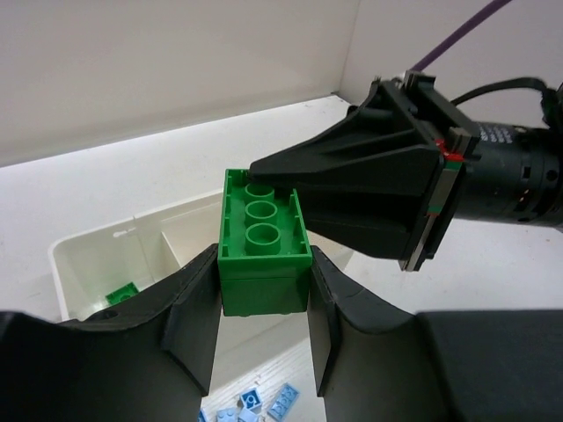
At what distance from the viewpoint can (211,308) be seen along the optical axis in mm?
111

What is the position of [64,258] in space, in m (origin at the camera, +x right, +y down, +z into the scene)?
(-0.204, 0.040, 0.319)

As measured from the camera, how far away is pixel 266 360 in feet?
1.138

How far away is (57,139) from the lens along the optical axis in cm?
56.2

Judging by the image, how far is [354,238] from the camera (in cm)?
17.1

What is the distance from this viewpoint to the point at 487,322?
0.033 meters

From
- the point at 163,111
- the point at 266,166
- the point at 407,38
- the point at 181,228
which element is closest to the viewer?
the point at 266,166

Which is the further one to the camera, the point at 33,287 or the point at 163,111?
the point at 163,111

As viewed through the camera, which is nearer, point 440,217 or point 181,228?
point 440,217

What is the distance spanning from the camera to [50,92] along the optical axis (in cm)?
51.5

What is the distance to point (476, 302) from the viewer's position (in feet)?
1.409

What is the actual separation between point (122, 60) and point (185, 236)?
1.132ft

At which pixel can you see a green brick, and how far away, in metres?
(262, 294), 0.125 metres

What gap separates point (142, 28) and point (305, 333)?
51.3 cm

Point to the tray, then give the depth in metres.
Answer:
(66, 265), 0.320 metres

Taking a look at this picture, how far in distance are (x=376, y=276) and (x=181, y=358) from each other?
0.393m

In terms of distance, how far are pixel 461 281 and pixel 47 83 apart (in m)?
0.654

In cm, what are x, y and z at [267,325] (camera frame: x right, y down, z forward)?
(-1.6, 11.6, 36.3)

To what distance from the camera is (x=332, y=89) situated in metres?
0.877
